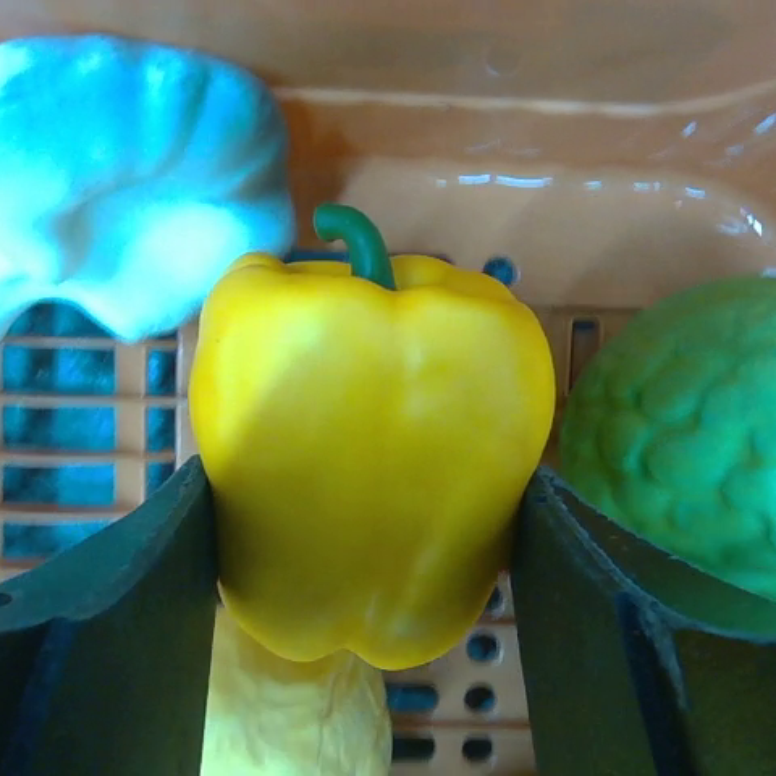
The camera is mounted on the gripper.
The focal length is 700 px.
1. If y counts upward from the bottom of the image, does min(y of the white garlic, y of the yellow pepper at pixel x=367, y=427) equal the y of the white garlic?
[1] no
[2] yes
[1]
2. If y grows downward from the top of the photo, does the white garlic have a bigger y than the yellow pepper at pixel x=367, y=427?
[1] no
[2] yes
[1]
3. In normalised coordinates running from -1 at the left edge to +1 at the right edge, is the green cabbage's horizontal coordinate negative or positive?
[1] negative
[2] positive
[2]
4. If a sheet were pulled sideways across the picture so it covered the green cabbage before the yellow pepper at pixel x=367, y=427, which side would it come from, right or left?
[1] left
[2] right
[2]
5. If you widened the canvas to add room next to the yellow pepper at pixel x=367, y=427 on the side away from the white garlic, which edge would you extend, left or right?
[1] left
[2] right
[2]
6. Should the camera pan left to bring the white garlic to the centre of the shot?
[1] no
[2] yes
[2]
